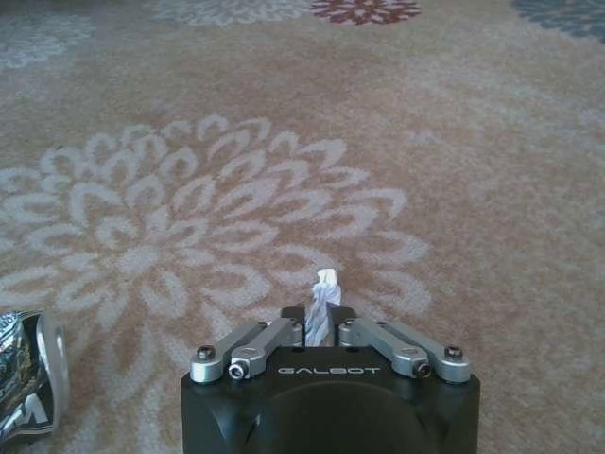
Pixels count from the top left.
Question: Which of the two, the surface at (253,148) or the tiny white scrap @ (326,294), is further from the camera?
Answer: the surface at (253,148)

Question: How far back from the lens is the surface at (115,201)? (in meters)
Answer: roughly 0.341 m

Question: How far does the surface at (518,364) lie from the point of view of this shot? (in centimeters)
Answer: roughly 22.2 cm

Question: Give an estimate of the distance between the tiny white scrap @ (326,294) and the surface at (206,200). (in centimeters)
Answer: roughly 15.0 cm

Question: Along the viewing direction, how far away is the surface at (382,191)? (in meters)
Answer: roughly 0.338 m

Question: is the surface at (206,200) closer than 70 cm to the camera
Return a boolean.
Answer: true

